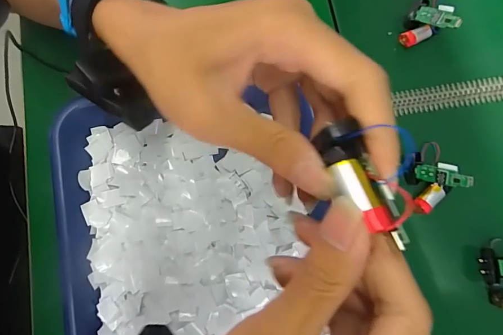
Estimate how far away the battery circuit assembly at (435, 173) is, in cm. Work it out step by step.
Edges: (416, 211), (472, 176)
Real size ≈ 6.3 cm
Size in the image = sqrt((472 - 416)^2 + (211 - 176)^2) = 66 px
Focal length ≈ 360 px
Depth = focal length * real size / size in the image = 360 * 6.3 / 66 = 34.4 cm
